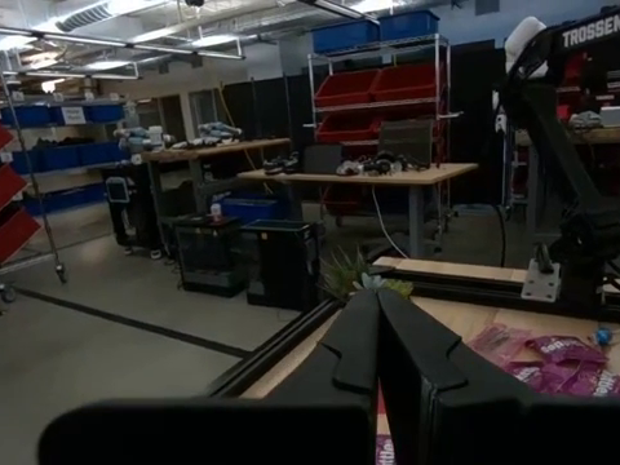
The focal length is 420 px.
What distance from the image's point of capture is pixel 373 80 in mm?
3559

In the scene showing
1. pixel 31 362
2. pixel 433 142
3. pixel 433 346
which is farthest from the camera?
pixel 433 142

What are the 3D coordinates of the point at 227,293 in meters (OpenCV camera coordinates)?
(-0.579, 0.437, 3.003)

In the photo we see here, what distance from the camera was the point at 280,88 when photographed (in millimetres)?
4396

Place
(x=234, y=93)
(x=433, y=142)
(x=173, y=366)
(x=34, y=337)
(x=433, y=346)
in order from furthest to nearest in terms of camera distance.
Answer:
1. (x=234, y=93)
2. (x=433, y=142)
3. (x=34, y=337)
4. (x=173, y=366)
5. (x=433, y=346)

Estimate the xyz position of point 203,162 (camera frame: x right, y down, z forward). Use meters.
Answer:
(-0.960, -0.636, 3.846)

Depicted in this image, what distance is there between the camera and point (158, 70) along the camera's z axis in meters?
5.333

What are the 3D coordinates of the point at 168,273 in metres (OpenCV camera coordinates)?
(-1.204, 0.349, 3.633)

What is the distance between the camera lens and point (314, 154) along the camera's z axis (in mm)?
3166

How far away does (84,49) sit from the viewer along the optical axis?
5.211m

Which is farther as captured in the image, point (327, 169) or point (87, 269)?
point (87, 269)

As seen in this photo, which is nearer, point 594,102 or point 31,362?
point 31,362

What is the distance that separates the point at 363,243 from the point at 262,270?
110.6 centimetres

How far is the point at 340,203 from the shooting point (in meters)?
3.539

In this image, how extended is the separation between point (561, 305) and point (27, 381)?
2486 millimetres

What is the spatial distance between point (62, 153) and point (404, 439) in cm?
479.7

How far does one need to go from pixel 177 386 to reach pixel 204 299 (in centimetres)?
103.6

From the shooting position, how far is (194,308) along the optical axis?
286.1 cm

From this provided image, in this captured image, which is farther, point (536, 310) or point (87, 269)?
point (87, 269)

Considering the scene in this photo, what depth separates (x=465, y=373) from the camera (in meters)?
0.061

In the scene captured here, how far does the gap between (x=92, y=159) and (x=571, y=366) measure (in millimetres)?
4719

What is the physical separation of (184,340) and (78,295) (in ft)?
4.538

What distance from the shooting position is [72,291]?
3387 millimetres
